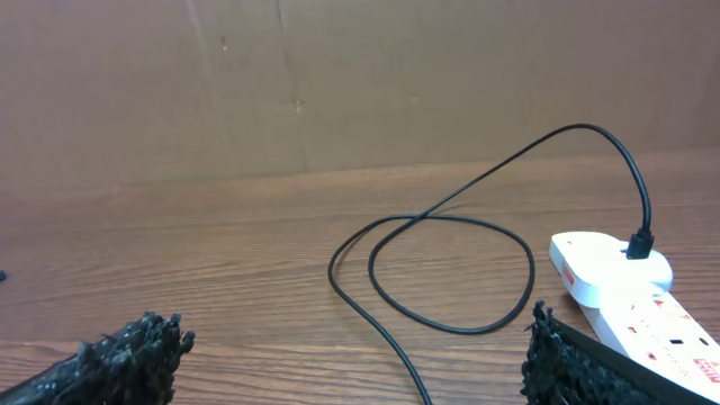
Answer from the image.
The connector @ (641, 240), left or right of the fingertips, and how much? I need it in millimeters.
right: 213
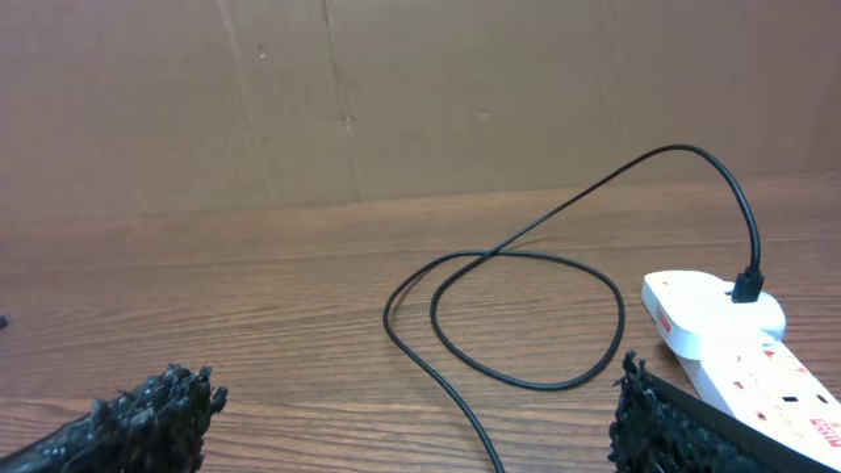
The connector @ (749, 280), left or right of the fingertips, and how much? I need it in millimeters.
right: 213
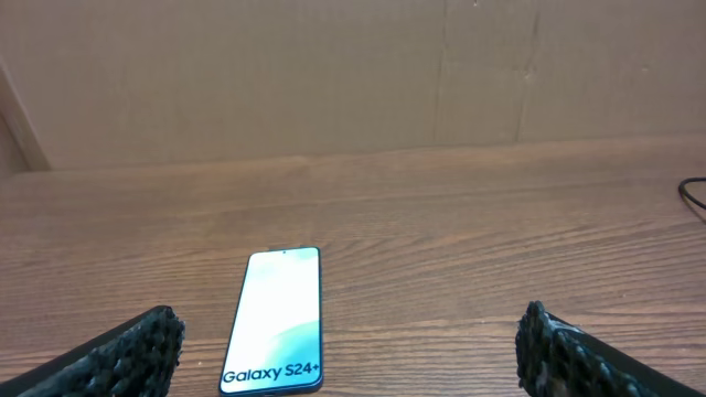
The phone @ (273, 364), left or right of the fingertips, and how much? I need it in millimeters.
left: 60
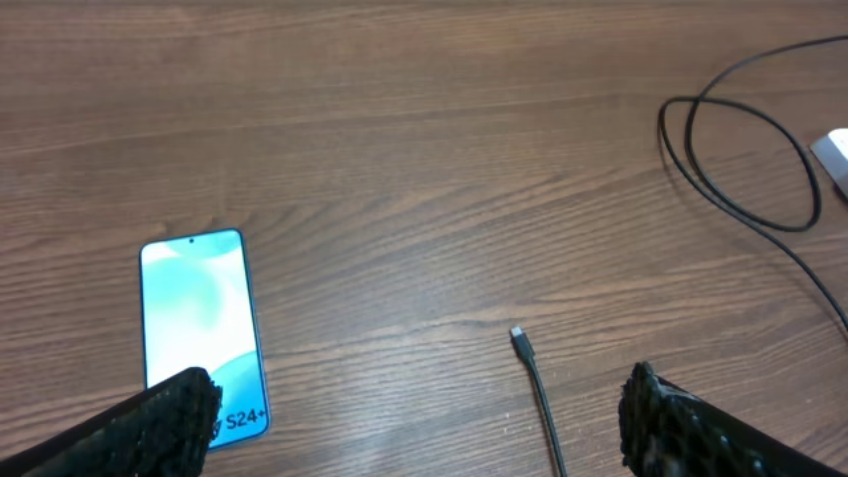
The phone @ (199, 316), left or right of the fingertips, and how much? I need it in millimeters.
left: 164
